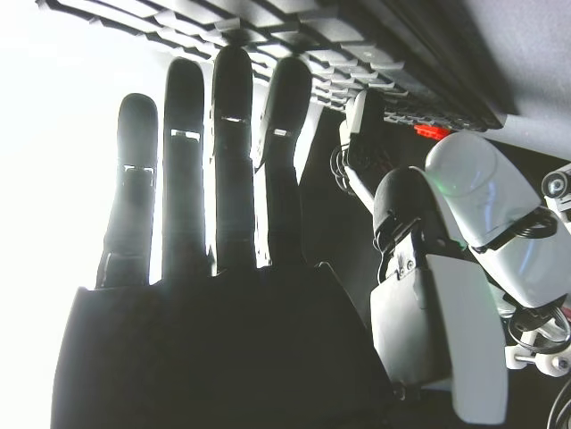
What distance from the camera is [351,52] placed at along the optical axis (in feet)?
0.356

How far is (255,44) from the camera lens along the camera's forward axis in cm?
10.9

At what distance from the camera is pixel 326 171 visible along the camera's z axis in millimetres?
494

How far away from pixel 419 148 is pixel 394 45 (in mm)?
415

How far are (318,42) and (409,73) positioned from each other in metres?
0.044

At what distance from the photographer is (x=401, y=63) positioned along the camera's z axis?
4.38 inches

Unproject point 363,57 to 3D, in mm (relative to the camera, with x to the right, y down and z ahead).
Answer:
(31, -70, 112)

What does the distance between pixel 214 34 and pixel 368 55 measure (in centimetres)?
6.1

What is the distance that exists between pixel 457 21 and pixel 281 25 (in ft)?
0.231

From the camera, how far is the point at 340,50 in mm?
108

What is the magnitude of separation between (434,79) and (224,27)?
9.7 centimetres

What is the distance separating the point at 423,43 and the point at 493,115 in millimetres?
136

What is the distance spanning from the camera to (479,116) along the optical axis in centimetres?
19.3

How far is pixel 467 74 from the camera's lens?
134 mm

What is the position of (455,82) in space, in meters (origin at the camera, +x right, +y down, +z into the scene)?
(0.084, -0.073, 0.137)

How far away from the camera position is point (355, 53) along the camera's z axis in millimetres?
109

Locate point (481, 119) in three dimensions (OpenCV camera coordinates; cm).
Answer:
(14.0, -8.0, 19.8)

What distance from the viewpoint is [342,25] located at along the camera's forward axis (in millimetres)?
84
